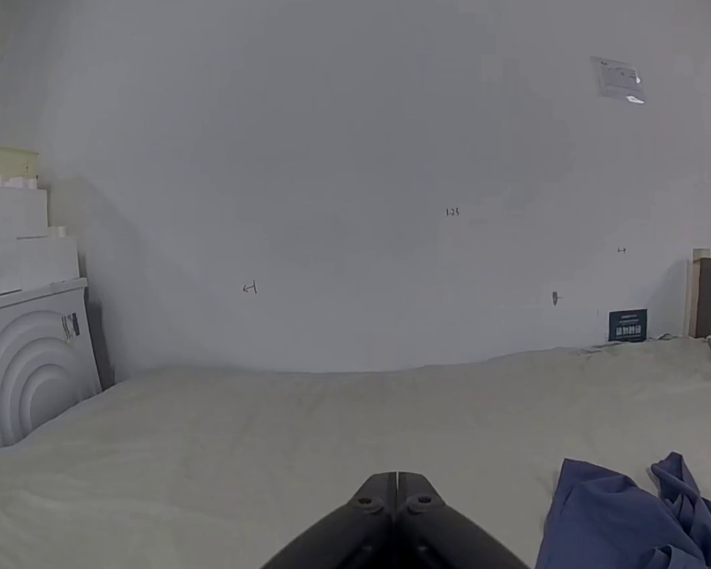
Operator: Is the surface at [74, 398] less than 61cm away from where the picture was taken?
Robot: No.
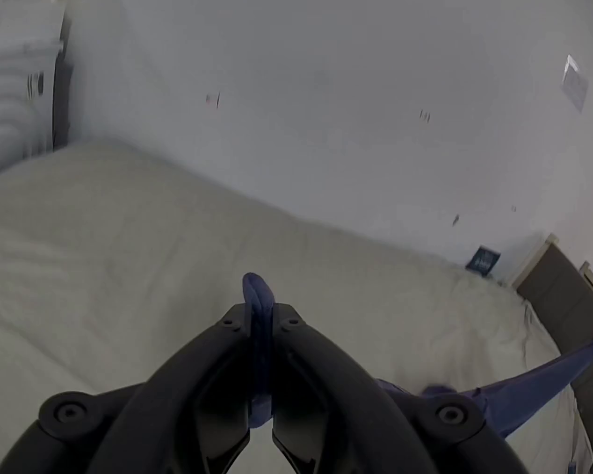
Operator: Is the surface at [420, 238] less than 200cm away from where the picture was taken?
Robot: Yes.
